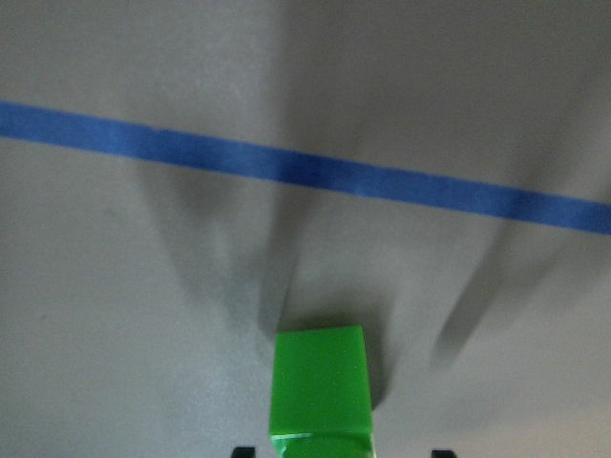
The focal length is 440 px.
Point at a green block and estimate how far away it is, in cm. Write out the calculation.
Pixel: (321, 401)
Opposite edges: (272, 398), (368, 391)
Apparent span = sqrt((368 - 272)^2 + (398 - 391)^2) = 96 px
True span ≈ 3.0 cm
Distance from the camera = focal length * true span / apparent span = 440 * 3.0 / 96 = 13.8 cm
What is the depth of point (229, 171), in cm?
11.5
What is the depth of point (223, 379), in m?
0.178
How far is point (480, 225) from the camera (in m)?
0.125
